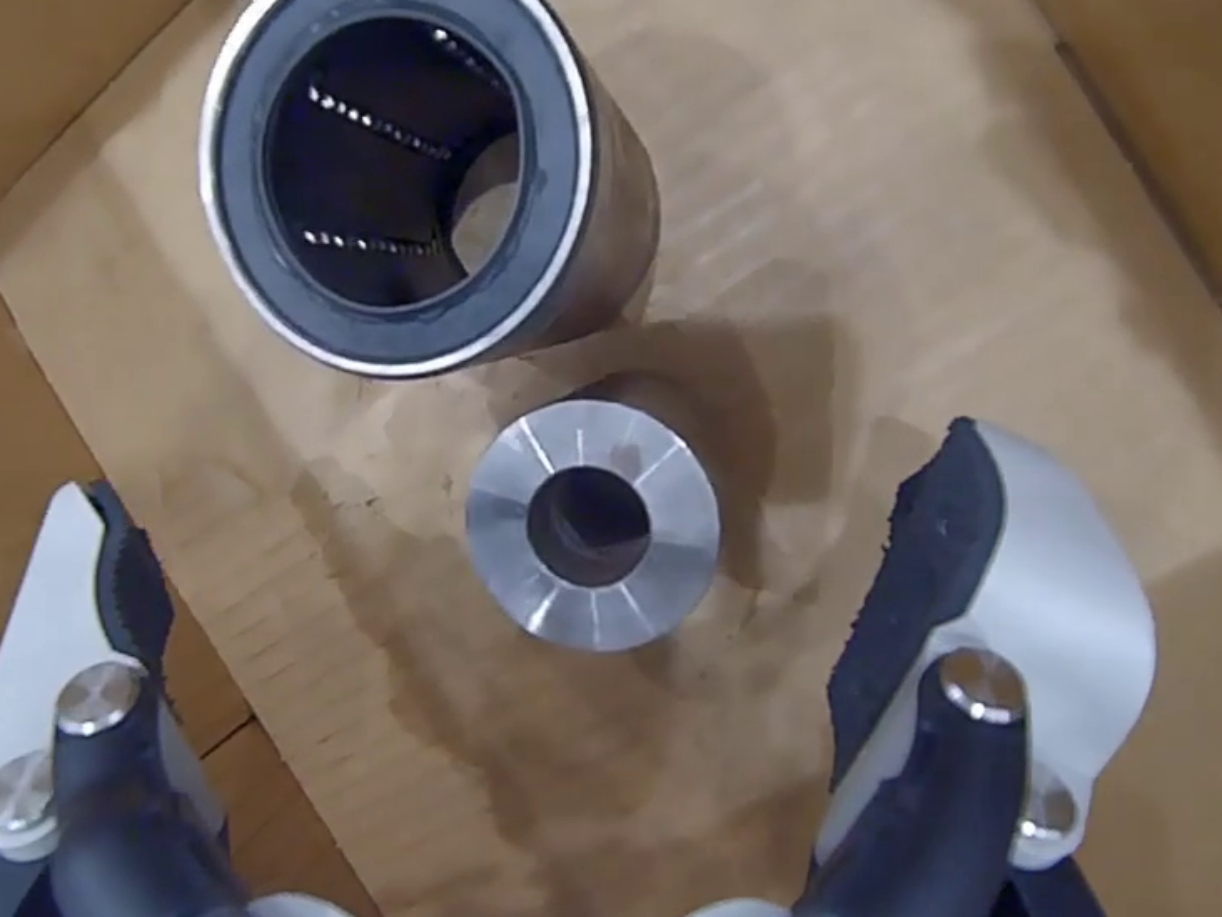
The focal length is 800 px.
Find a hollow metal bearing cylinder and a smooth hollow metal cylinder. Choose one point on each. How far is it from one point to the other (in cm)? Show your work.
Hollow metal bearing cylinder: at (426, 191), depth ≈ 14.8 cm
Smooth hollow metal cylinder: at (613, 570), depth ≈ 11.7 cm
Difference in the image plane ≈ 7.2 cm
Depth difference = 14.8 − 11.7 = 3.1 cm
Distance = √(difference in the image plane² + depth difference²) = √(7.2² + 3.1²) = 7.8 cm
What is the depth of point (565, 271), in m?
0.091
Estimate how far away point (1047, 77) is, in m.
0.131
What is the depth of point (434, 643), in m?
0.180
